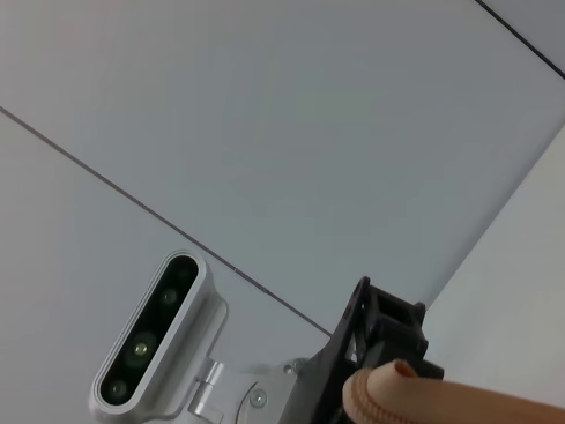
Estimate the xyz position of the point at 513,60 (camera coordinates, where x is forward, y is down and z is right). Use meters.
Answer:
(0.779, -0.170, 0.259)

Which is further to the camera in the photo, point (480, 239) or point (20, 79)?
point (480, 239)

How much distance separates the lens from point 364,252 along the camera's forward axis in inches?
31.01

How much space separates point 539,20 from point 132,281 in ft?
1.65

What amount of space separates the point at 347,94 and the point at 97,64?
0.26 meters

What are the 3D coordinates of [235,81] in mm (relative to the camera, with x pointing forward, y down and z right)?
(731, -137, -49)

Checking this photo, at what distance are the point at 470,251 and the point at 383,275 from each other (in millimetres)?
106

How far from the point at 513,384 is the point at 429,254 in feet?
0.73

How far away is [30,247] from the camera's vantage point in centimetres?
72.4

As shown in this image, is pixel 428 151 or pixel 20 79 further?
pixel 428 151

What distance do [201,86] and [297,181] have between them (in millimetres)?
144

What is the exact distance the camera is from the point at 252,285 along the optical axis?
0.77 meters

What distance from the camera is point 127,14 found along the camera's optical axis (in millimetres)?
702

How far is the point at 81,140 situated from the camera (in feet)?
2.34

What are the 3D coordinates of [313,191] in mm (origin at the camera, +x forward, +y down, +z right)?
(766, -23, 34)

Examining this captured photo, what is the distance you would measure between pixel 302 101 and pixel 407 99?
11.9 centimetres

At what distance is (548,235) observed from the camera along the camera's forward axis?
0.69 m

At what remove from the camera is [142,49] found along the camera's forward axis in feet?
2.33

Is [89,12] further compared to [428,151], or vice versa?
[428,151]

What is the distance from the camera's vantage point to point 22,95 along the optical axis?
69.8cm

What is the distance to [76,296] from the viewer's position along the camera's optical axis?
740 mm
